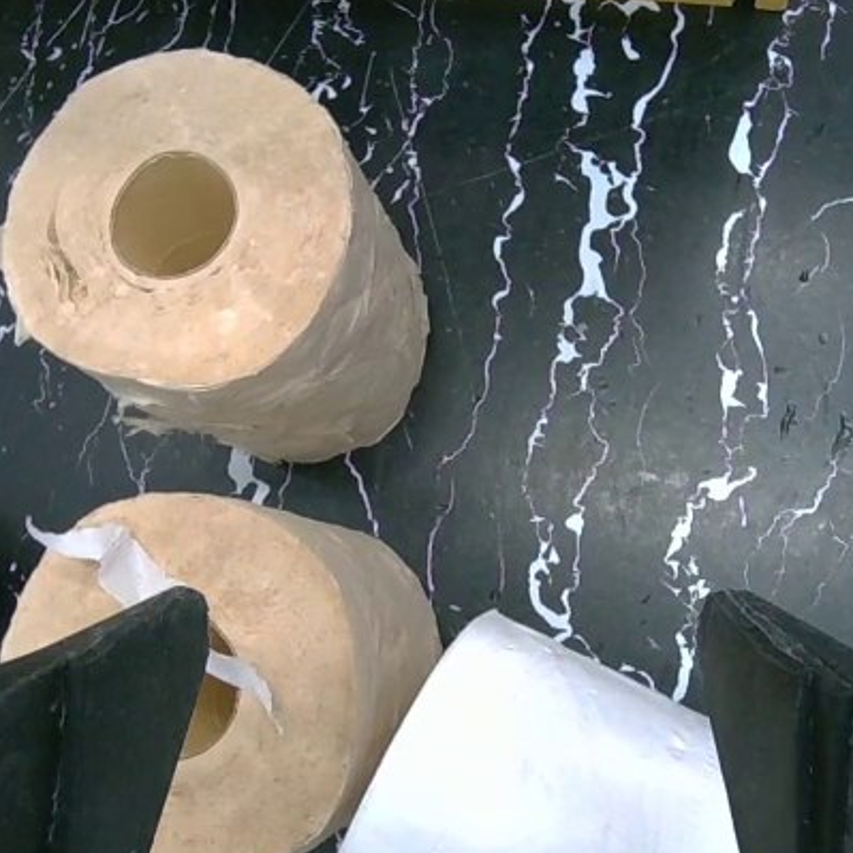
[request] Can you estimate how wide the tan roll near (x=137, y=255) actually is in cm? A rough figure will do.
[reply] Roughly 10 centimetres.
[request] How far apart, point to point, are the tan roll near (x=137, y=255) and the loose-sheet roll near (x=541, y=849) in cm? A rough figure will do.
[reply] They're about 21 centimetres apart.
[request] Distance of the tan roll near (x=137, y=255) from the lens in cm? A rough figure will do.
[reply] Roughly 26 centimetres from the viewpoint.
